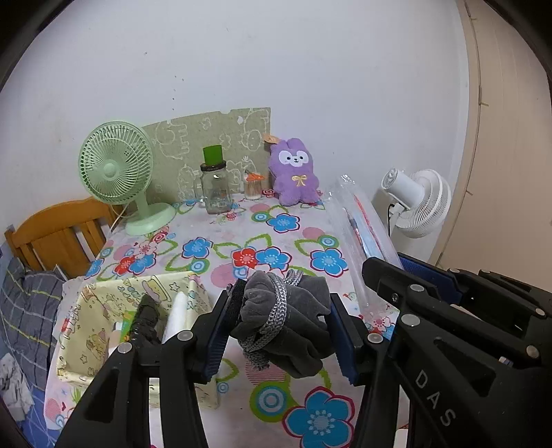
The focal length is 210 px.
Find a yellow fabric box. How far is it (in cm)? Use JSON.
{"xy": [104, 310], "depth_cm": 24.1}
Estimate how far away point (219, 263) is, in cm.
41.5
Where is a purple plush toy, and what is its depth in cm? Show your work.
Position in the image: (295, 172)
Opposite edges: (270, 175), (313, 169)
Apparent span = sqrt((313 - 270)**2 + (175 - 169)**2) = 43 px
Actual span ~ 13.1 cm
Distance from the camera = focal length * actual span / apparent span = 210 * 13.1 / 43 = 64.0 cm
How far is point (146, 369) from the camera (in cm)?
5.8
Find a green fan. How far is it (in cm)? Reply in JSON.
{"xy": [119, 172], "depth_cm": 36.8}
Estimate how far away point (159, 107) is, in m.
0.483
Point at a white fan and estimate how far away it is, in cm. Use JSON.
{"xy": [419, 203], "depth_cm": 65.5}
